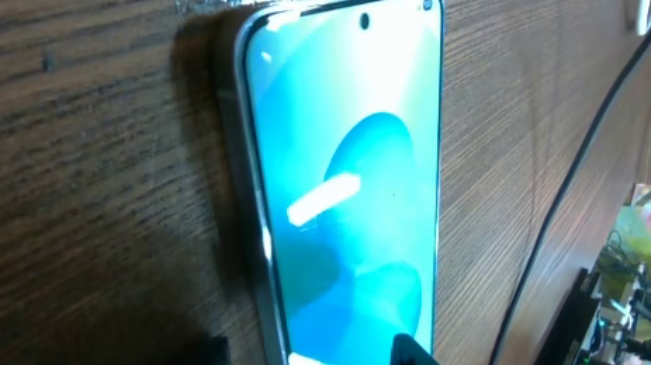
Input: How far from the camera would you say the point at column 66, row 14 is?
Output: In camera coordinates, the point at column 66, row 14 has a depth of 0.061 metres.
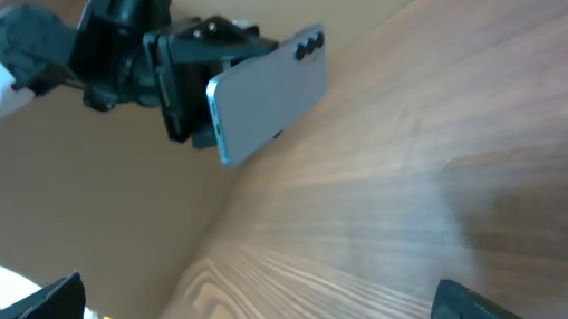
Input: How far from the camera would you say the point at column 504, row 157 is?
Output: In camera coordinates, the point at column 504, row 157 has a depth of 0.301 metres.
